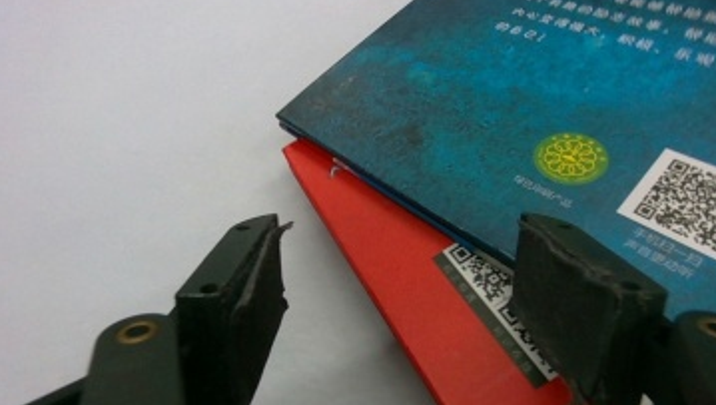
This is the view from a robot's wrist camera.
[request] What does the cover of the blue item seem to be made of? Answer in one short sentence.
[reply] It seems to be made of printed paper or card.
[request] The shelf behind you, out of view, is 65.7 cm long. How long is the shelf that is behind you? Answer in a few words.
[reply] 65.7 cm long
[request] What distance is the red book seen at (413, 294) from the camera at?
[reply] about 11.2 cm
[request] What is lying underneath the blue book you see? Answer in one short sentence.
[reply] A red book is underneath the blue book.
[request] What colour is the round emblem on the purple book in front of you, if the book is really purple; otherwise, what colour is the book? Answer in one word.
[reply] Blue
